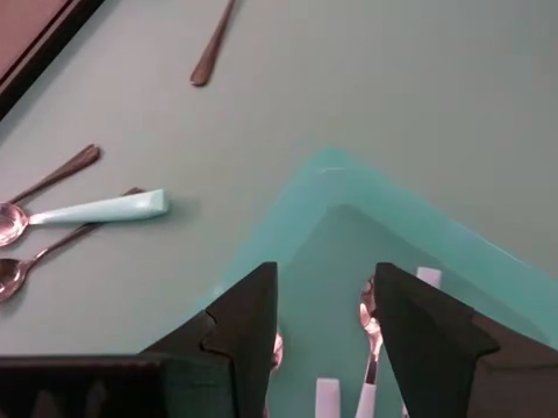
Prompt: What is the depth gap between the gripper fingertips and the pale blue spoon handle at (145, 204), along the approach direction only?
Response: 17.7 centimeters

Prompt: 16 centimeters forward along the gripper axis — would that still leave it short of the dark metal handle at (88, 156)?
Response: yes

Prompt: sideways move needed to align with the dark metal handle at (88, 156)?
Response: 19.0 centimeters to the left

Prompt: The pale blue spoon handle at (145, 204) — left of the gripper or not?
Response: yes

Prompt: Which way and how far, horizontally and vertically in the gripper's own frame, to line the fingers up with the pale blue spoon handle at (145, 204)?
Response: 12.4 centimeters to the left, 3.8 centimeters down

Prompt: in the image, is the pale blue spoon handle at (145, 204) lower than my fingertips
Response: no

